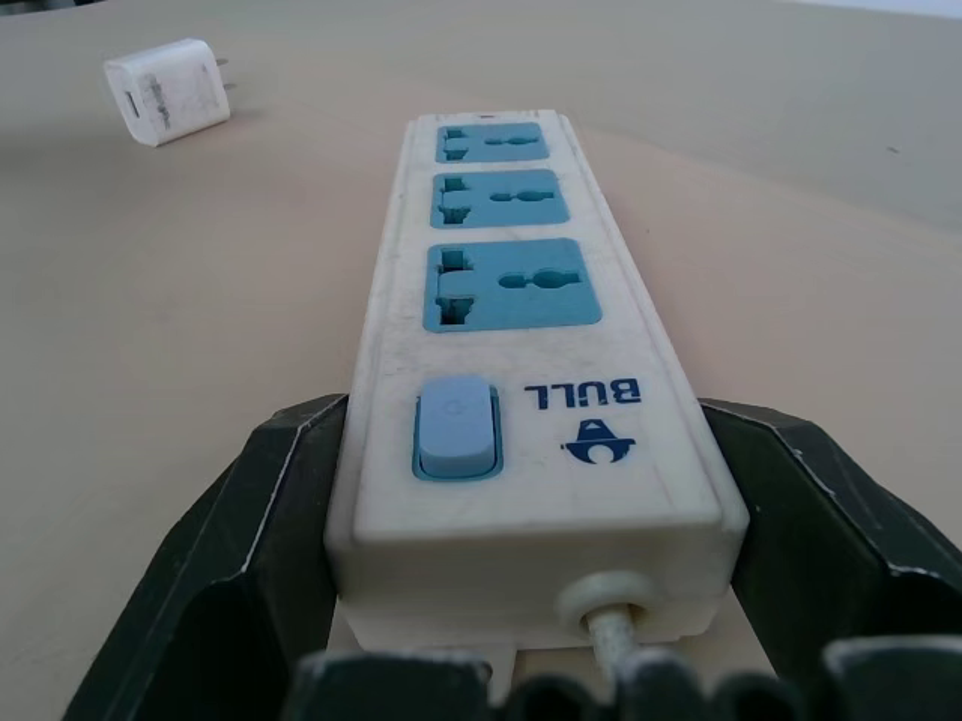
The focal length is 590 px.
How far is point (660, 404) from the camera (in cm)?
8.6
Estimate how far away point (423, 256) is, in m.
0.122
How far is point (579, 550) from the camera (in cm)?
7.2
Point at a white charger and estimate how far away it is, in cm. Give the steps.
Position in the image: (170, 93)
Endpoints: (119, 107), (221, 76)
Size in the image = sqrt((221 - 119)**2 + (107 - 76)**2) = 107 px
True size ~ 5.2 cm
Depth = focal length * true size / size in the image = 590 * 5.2 / 107 = 28.7 cm
